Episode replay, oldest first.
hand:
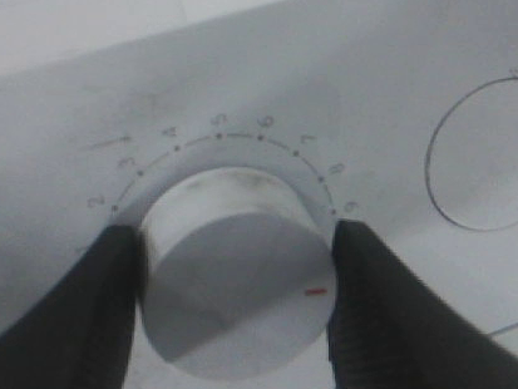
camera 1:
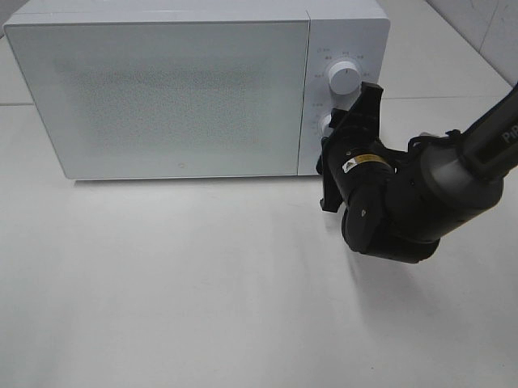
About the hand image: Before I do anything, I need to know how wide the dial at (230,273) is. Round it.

3 cm

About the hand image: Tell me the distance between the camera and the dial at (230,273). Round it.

11 cm

